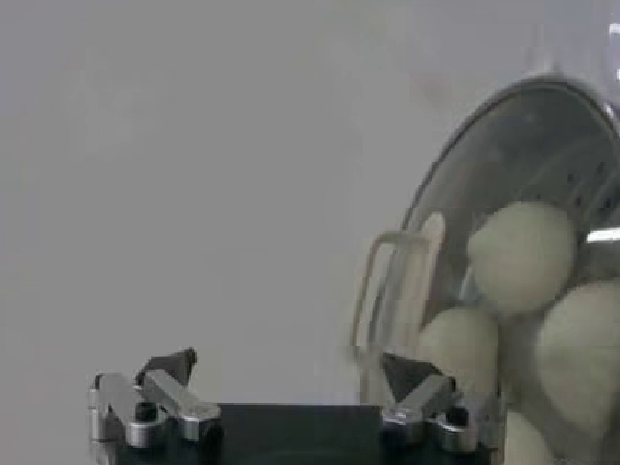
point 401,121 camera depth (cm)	69
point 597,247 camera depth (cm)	32
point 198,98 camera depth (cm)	65
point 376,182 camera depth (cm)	67
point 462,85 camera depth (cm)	72
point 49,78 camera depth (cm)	60
